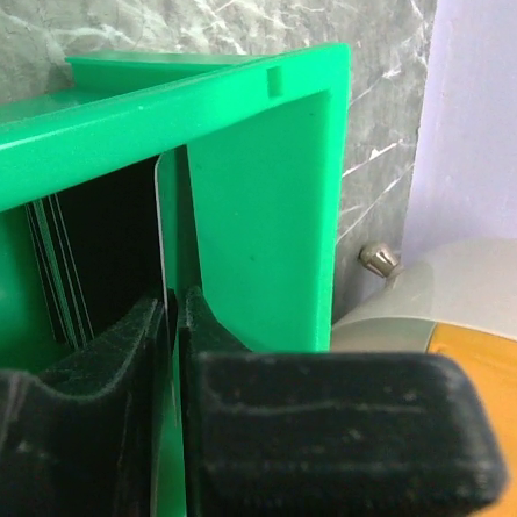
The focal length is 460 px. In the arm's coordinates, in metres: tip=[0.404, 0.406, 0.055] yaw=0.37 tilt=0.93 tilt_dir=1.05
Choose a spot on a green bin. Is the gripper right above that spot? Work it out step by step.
Green bin: at (265, 192)
Where the gripper would land: (154, 273)
Gap right in the image ≈ 0.024 m
Gap up in the image ≈ 0.031 m
Image right, in the arm's axes = (cos(yaw), sin(yaw)) = (cos(0.37), sin(0.37)) = (0.932, 0.362)
Image up, in the arm's axes = (-sin(yaw), cos(yaw)) = (-0.362, 0.932)
Move = gap right * image right + gap up * image up = 0.024 * (0.932, 0.362) + 0.031 * (-0.362, 0.932) = (0.011, 0.038) m
New position = tip + move = (0.404, 0.406) + (0.011, 0.038) = (0.415, 0.444) m
Distance to move = sqrt(0.011^2 + 0.038^2) = 0.040 m
Lined up (within 0.02 m)? 0.040 >= 0.02, so no
